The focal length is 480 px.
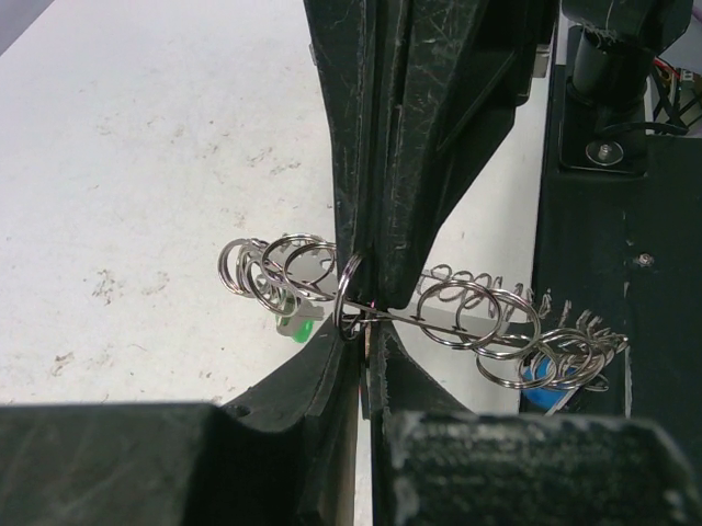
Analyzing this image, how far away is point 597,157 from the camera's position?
38.9 centimetres

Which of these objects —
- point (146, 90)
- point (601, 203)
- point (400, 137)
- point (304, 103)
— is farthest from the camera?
point (146, 90)

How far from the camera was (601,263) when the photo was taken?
0.35m

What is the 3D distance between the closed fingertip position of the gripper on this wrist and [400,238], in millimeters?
45

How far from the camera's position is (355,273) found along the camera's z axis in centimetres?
11.8

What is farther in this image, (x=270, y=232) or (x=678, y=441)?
(x=270, y=232)

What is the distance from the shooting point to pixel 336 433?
85 mm

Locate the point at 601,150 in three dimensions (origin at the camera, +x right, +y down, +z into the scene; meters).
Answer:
(0.214, -0.096, 0.391)

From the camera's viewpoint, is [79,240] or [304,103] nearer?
[79,240]

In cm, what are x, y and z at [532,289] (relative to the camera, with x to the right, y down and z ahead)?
(13.6, 2.0, 34.7)

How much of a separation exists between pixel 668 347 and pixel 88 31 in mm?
765

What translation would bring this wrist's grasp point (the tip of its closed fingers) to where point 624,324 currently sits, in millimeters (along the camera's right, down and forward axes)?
(187, 25, 170)

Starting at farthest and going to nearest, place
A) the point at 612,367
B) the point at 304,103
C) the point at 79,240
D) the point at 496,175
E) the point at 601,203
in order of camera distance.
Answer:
the point at 304,103 > the point at 79,240 > the point at 496,175 > the point at 601,203 > the point at 612,367

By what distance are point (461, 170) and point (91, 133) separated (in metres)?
0.52

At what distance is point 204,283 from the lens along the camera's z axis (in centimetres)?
40.4

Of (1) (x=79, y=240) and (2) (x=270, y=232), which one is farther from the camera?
(1) (x=79, y=240)

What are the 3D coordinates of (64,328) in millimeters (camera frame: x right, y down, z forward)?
(-238, 54, 406)

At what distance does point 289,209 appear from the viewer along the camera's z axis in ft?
1.41

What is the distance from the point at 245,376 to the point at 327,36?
28.9cm

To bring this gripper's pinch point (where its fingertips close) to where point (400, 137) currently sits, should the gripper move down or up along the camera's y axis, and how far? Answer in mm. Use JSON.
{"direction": "up", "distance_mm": 47}

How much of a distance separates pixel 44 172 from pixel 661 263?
59.0 cm

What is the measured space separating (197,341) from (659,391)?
0.33 meters

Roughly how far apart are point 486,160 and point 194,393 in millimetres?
290

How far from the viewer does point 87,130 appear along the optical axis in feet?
1.78

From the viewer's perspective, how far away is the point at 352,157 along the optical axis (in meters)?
0.11

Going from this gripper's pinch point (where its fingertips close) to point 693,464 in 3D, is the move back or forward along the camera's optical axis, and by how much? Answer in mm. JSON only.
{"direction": "forward", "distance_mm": 119}

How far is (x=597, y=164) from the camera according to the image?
38.5cm
